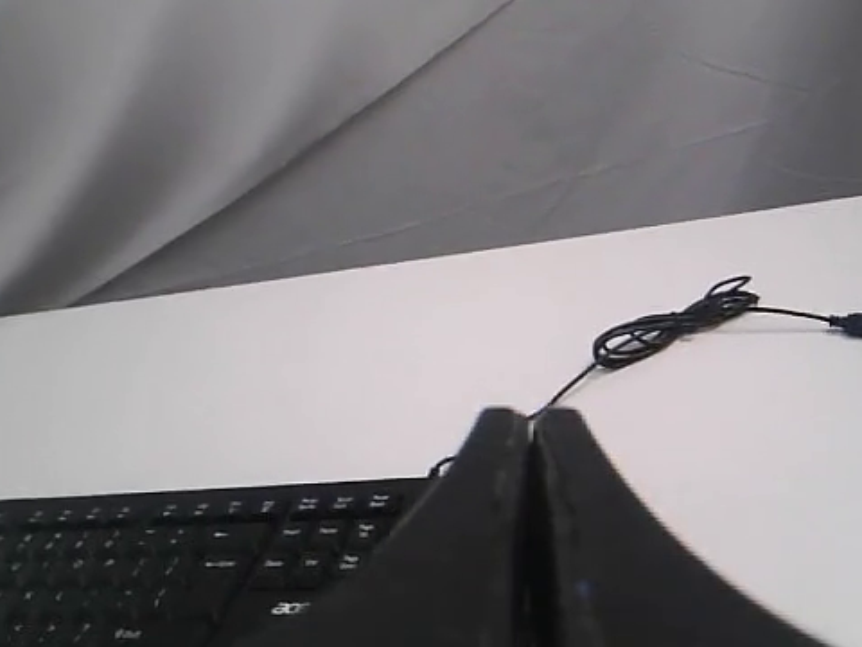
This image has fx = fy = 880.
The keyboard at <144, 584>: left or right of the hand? left
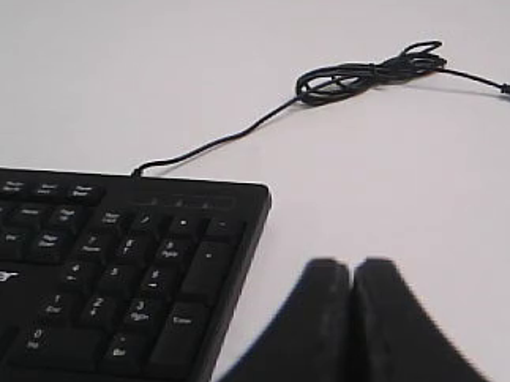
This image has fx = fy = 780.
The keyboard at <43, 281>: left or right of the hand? left
